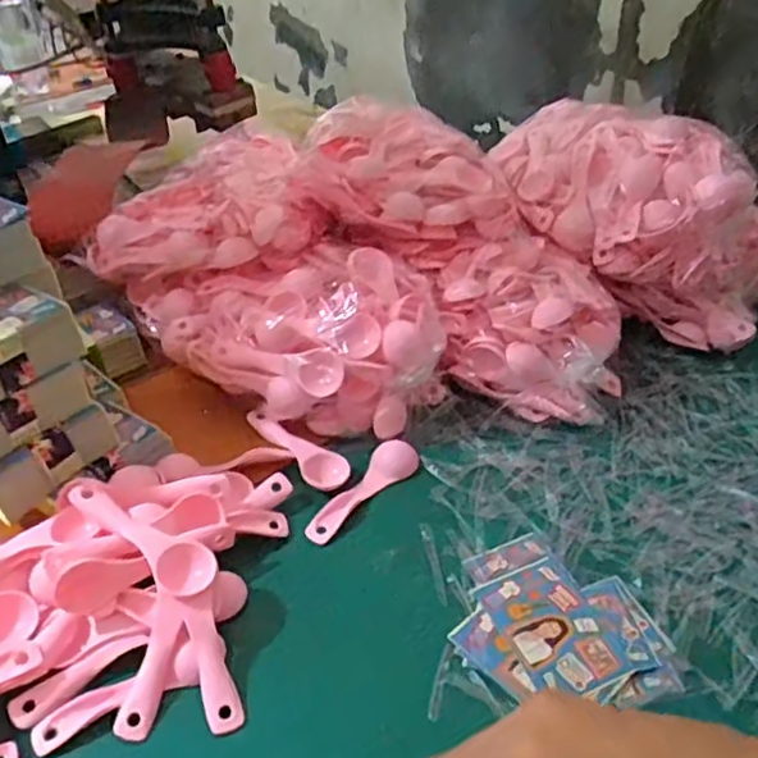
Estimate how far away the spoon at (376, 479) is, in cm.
55.5
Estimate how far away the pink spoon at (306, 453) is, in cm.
58.7
